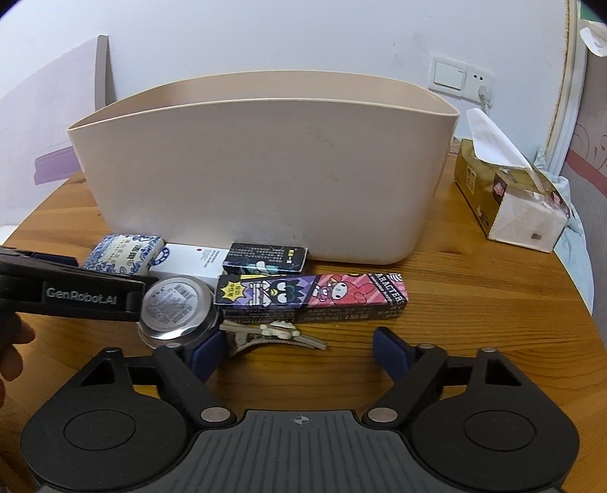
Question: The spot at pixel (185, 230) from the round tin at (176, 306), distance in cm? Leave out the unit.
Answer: 6.6

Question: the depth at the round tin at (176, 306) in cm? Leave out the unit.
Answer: 15.4

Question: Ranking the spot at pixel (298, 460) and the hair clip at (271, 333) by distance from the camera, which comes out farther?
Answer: hair clip at (271, 333)

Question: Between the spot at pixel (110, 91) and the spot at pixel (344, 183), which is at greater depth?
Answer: spot at pixel (110, 91)

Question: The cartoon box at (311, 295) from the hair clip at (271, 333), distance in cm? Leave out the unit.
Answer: 3.0

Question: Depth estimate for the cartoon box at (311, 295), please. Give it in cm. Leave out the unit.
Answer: 15.9

